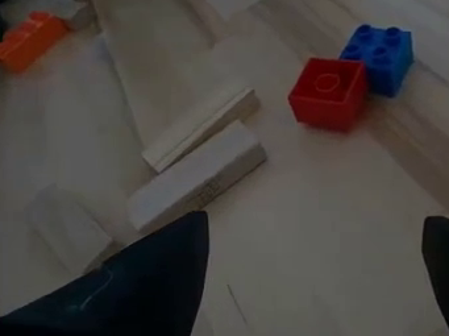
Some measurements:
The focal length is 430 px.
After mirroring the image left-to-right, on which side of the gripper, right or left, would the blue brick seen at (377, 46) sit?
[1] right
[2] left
[2]
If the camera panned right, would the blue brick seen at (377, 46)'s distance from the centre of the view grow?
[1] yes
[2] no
[2]
